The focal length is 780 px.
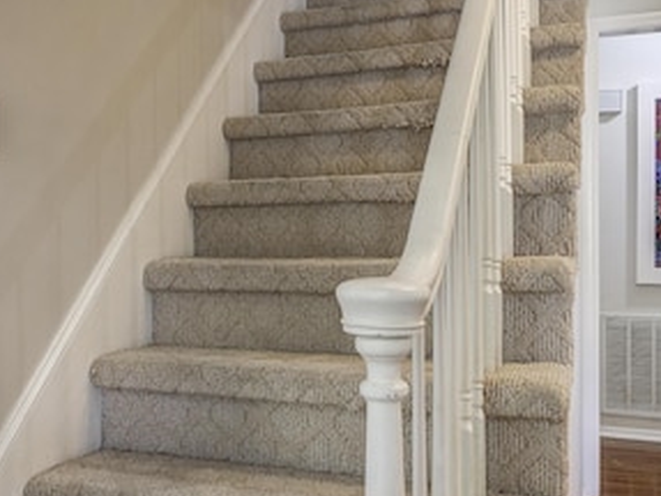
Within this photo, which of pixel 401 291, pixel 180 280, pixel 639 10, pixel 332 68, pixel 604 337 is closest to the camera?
pixel 401 291

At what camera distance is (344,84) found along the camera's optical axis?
262 centimetres

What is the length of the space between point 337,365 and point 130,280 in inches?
23.9

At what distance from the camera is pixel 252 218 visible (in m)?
2.21

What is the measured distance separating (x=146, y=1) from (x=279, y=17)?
3.09ft

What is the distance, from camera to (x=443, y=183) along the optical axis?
1.04 meters

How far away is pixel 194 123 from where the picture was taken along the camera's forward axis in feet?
7.57

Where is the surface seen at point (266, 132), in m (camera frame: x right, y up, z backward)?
(-0.20, 0.36, -2.42)

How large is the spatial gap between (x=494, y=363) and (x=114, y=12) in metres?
1.22

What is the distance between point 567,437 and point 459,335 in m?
0.45

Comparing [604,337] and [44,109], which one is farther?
[604,337]

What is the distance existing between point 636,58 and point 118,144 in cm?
336

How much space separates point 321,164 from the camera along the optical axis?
7.75ft

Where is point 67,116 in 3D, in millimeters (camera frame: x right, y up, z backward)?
(-592, 295, -1733)

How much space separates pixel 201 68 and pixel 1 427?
1266 mm

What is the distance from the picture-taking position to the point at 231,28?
2583mm

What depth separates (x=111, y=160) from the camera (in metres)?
1.91

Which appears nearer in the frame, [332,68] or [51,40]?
[51,40]

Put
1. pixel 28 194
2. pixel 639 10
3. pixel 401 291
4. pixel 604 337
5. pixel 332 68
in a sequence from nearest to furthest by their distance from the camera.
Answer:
pixel 401 291 < pixel 28 194 < pixel 332 68 < pixel 639 10 < pixel 604 337

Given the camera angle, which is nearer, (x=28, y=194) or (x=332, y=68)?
(x=28, y=194)

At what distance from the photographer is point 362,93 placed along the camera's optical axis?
8.25ft

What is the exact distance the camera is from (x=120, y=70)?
6.38 ft

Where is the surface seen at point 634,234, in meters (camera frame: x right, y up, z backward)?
(1.64, 0.07, -4.36)
